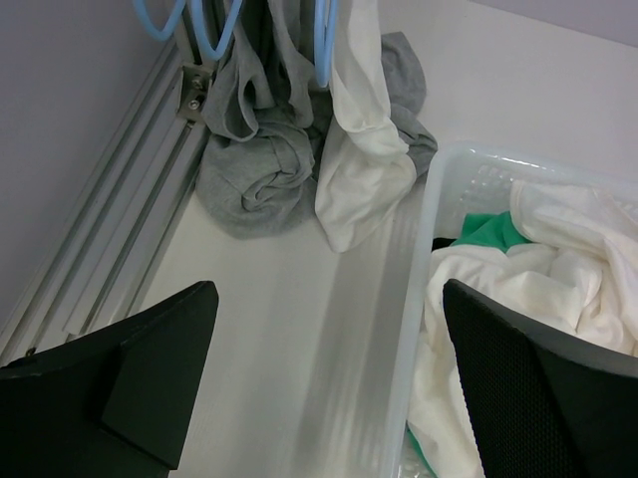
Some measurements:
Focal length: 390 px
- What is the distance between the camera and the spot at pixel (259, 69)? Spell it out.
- Twenty-nine centimetres.
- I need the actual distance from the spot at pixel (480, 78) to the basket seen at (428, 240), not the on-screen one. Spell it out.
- Thirty-four centimetres.
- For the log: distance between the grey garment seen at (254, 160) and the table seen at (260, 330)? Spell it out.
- Seventeen centimetres.
